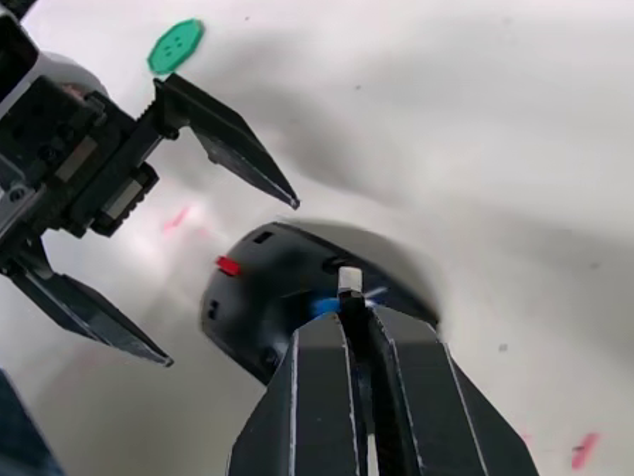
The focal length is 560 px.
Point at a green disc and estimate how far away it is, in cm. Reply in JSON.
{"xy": [176, 46], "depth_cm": 38.4}
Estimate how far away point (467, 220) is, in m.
0.20
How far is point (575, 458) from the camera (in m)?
0.15
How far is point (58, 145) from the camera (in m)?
0.20
